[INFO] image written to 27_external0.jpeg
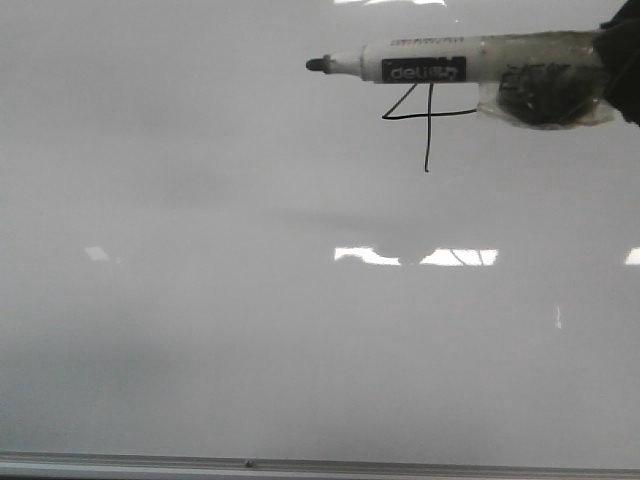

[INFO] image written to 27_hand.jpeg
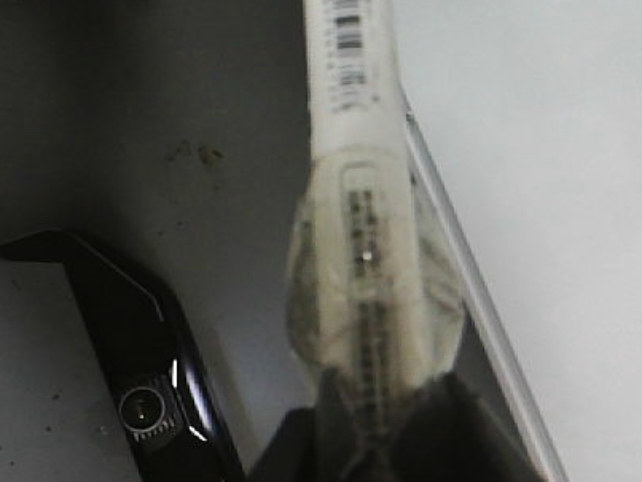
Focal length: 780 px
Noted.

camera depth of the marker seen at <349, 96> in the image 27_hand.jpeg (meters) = 0.123
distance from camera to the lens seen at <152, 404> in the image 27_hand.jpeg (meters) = 0.865
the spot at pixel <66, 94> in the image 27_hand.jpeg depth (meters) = 0.989
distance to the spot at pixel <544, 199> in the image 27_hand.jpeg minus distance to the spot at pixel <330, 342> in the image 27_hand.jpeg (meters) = 0.264
